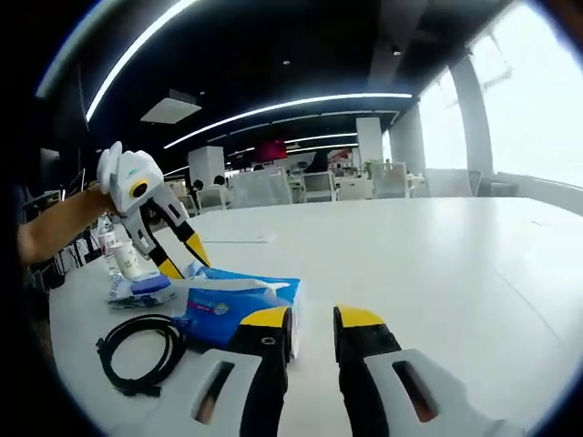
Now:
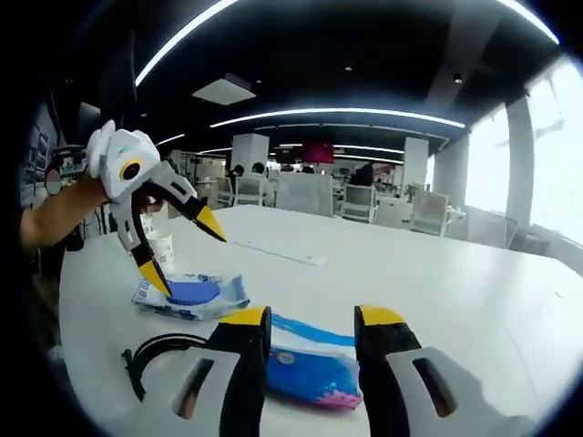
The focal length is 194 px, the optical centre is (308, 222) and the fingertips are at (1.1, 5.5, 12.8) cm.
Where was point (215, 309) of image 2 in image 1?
[171, 292]
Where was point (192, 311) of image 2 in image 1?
[152, 295]
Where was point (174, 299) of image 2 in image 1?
[137, 291]
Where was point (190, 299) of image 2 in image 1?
[150, 288]
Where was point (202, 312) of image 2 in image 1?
[160, 295]
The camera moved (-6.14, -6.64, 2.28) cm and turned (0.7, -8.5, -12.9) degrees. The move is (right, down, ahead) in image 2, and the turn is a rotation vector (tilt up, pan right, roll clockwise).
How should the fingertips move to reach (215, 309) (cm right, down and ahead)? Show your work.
In image 1: (171, 292)
Lens distortion: too large to triangulate
Depth by eye ≈ 24.0 cm
Right of the camera ≈ -13.7 cm
Down from the camera ≈ 12.9 cm
Offset = (right, down, depth) - fingertips = (-13.7, 12.9, 24.0) - (1.1, 5.5, 12.8) = (-14.8, 7.4, 11.2) cm
If I closed now, would that point be between the fingertips? no
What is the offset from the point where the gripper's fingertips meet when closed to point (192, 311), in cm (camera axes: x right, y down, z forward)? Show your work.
In image 1: (152, 295)
Lens distortion: too large to triangulate
Depth by eye ≈ 22.0 cm
Right of the camera ≈ -16.6 cm
Down from the camera ≈ 12.9 cm
Offset = (right, down, depth) - fingertips = (-16.6, 12.9, 22.0) - (1.1, 5.5, 12.8) = (-17.7, 7.4, 9.2) cm
If I closed now, would that point be between the fingertips? no
